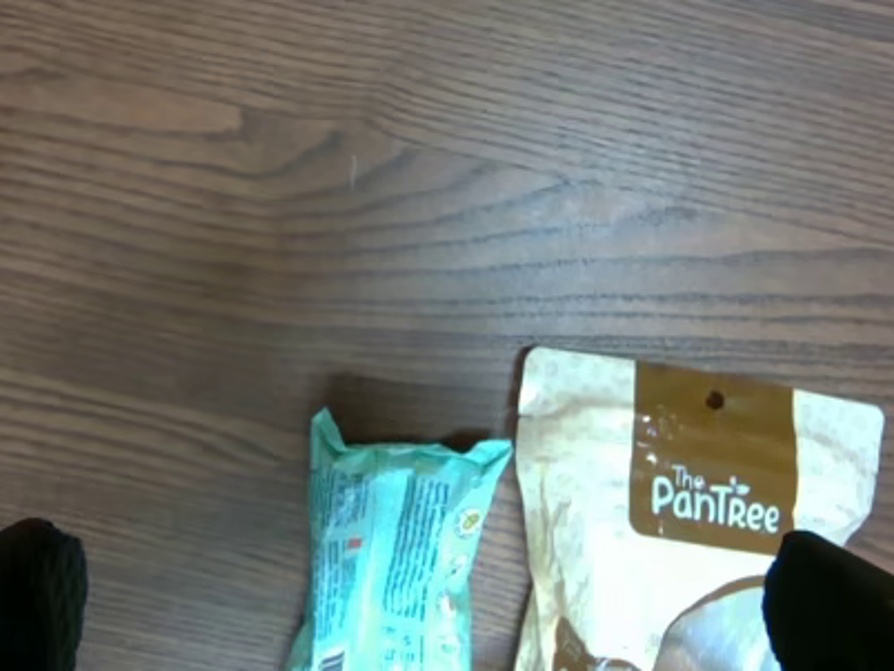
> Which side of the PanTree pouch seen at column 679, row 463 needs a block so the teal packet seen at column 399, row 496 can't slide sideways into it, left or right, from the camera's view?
left
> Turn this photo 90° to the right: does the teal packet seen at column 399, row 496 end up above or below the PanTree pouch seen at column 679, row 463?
above
